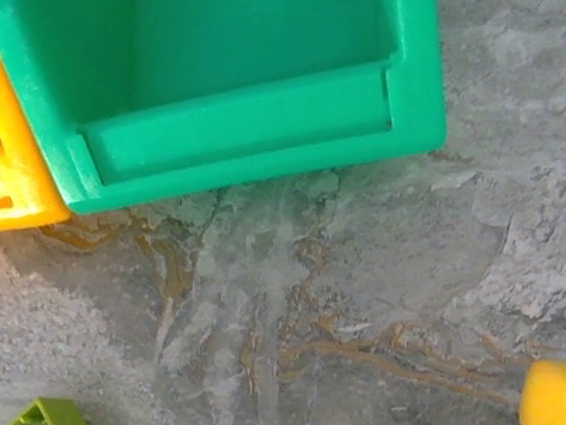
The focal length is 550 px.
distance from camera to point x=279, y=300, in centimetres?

18.3 centimetres.

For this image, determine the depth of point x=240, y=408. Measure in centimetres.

17.4 centimetres.

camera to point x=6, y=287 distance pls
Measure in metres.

0.207 metres.

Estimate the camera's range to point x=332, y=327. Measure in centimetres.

17.7 centimetres.

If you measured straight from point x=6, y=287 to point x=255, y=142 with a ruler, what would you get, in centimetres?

11.9 centimetres.

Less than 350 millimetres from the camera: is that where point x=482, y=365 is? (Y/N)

Y.

